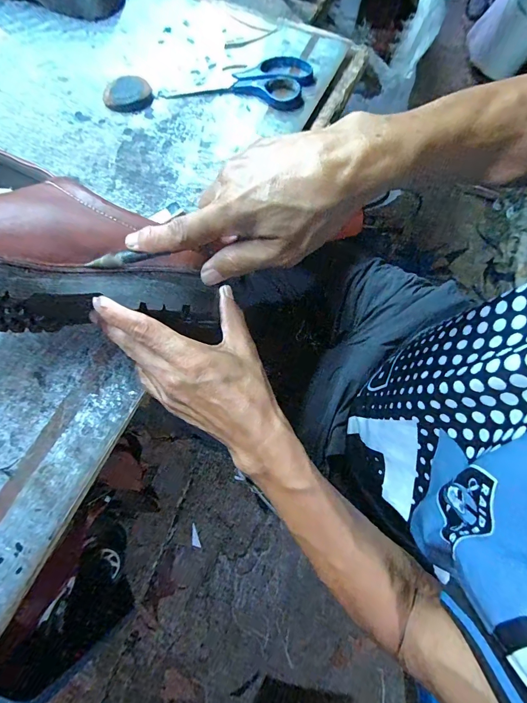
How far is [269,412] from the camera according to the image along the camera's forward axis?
28.3 cm

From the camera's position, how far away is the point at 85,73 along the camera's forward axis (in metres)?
0.453

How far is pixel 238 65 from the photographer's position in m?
0.440

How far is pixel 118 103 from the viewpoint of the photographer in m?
0.428

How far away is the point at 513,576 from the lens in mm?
189

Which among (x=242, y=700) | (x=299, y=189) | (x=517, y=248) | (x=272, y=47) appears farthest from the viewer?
(x=517, y=248)

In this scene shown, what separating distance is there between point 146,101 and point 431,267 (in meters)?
1.281

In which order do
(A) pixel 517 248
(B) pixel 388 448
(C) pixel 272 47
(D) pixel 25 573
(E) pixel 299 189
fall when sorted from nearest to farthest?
(E) pixel 299 189 < (D) pixel 25 573 < (B) pixel 388 448 < (C) pixel 272 47 < (A) pixel 517 248

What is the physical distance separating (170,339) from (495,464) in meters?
0.238

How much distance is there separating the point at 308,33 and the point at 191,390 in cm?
47.7

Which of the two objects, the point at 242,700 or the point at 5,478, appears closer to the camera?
the point at 5,478

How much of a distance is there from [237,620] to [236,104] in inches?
49.04

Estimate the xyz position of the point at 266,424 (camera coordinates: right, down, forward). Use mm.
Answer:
(2, 55, 279)

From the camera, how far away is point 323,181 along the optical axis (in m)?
0.213

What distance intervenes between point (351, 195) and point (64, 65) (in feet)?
1.538

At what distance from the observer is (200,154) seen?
0.412m

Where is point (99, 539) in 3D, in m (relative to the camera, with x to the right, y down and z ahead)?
(-0.425, 0.487, 0.979)

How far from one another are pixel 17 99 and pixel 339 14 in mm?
783

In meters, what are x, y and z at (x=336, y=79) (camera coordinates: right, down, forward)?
(0.090, -0.334, 0.437)

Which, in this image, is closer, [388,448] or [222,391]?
[222,391]

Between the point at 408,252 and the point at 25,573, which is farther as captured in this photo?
the point at 408,252

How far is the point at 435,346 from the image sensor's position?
13.22 inches

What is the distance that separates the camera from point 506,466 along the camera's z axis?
227 mm
